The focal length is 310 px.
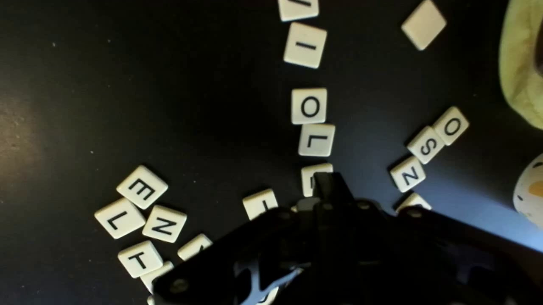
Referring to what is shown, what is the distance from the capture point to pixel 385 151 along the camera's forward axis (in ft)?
0.646

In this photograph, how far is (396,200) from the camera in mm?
213

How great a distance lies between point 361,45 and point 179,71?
0.097 meters

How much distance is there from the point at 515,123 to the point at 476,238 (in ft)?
0.500

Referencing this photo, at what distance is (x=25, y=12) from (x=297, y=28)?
0.390 feet

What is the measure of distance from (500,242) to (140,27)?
16.6 centimetres

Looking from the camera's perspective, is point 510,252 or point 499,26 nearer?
point 510,252

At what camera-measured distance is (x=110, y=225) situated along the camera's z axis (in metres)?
0.171

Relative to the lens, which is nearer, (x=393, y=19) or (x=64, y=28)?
(x=64, y=28)

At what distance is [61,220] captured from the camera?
0.166 m

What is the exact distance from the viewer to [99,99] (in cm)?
14.9

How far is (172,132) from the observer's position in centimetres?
16.2

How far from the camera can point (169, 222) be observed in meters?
0.178

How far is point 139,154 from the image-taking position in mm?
163

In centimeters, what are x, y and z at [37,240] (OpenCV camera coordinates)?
(-12.6, 4.6, 16.7)

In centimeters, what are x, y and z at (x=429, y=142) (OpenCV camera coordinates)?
(10.0, -0.8, 19.9)

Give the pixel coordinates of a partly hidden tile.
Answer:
[309, 187]

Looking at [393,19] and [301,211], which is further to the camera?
[393,19]
